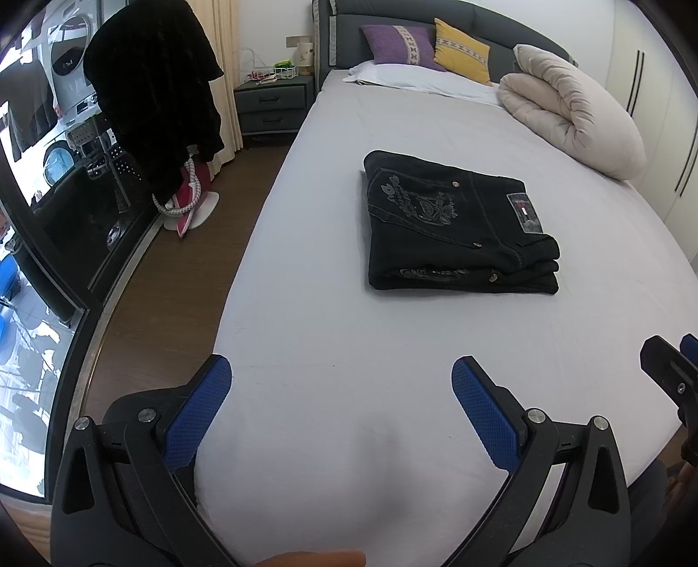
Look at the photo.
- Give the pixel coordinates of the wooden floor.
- x=175, y=279
